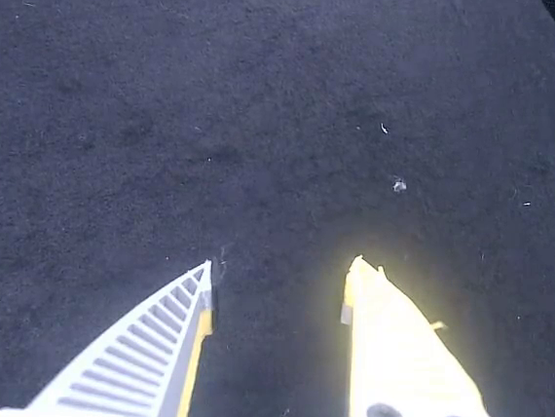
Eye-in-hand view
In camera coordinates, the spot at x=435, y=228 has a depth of 27.2cm.
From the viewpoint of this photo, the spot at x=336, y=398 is 21.5cm away.
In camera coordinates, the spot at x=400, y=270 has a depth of 25.3cm.
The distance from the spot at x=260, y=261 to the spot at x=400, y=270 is 8.4cm.
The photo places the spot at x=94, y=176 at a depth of 20.7cm.
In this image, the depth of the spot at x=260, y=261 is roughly 22.3cm.
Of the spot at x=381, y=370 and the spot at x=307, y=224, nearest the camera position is the spot at x=381, y=370.
